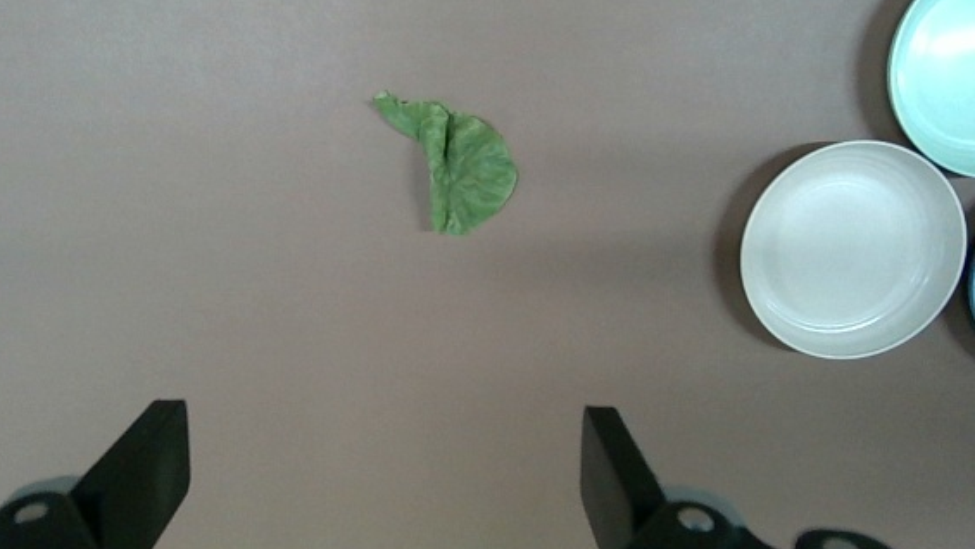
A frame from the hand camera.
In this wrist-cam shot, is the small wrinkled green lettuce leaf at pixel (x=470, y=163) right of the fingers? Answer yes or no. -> Yes
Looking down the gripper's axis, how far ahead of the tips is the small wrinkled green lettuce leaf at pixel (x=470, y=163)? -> 434 mm
